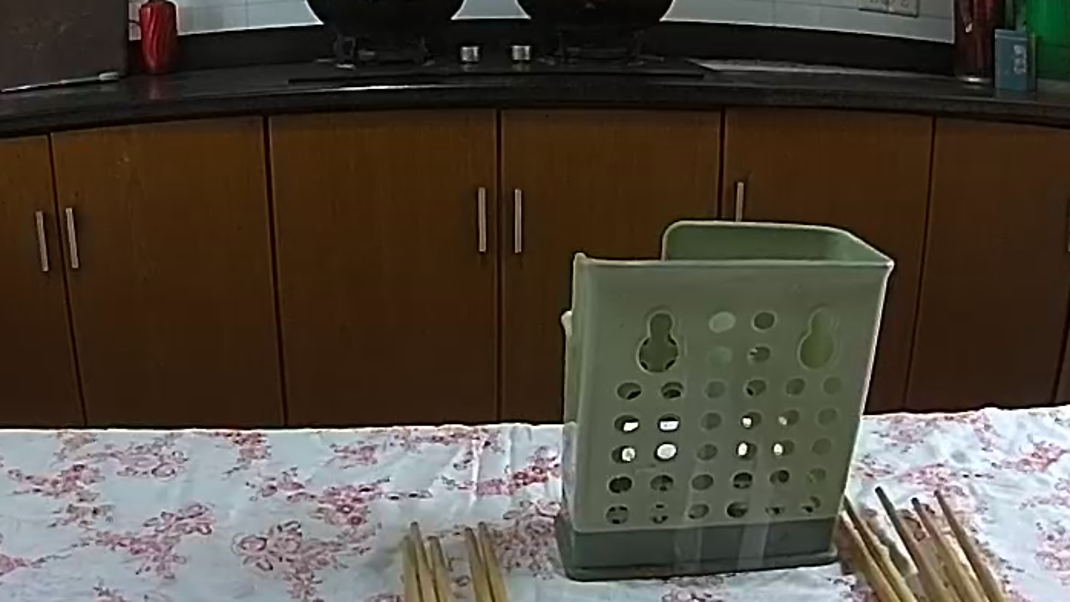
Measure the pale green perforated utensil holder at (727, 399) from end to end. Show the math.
True span ~ 15.6 cm
Edge pixels: (717, 573), (732, 221)
Span in the image = sqrt((732 - 717)**2 + (573 - 221)**2) = 352 px
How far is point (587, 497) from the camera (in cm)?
38.6
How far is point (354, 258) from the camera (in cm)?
155.6
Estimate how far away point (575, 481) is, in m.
0.389
